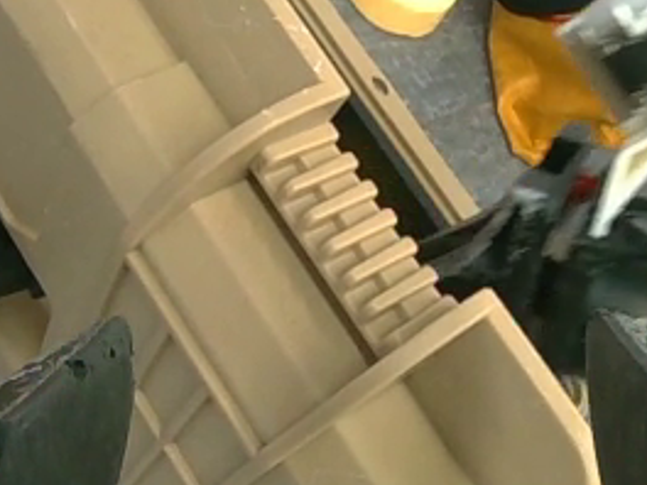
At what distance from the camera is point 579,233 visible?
11.63 inches

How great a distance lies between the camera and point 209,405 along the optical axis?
0.217 meters

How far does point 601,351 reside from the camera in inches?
5.37

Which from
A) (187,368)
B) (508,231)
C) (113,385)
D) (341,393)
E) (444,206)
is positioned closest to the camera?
(113,385)

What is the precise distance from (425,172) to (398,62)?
12.78 inches

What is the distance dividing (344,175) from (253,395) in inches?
1.98

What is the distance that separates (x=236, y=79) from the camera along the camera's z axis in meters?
0.211

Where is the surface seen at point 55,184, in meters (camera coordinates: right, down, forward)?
(-0.065, -0.014, 0.236)

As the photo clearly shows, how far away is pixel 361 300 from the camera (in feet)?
0.650

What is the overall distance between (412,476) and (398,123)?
1.272 ft

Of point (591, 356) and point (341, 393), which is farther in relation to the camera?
point (341, 393)

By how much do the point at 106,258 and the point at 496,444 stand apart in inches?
3.81

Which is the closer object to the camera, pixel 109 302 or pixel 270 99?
pixel 270 99

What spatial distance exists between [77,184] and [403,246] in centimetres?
7.8

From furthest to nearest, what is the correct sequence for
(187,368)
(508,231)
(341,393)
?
(508,231) > (187,368) > (341,393)

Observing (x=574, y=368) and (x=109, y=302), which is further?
(x=574, y=368)

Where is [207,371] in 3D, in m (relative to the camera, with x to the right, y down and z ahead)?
(-0.025, 0.028, 0.212)

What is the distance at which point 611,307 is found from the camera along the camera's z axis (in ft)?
0.966

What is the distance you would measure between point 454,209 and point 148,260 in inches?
14.11

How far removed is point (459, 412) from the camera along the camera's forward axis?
0.654 ft

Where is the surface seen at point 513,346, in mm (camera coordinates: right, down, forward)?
(38, 21, 190)

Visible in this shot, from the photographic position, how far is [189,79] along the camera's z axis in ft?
0.708

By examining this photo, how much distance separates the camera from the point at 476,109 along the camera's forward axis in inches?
34.44
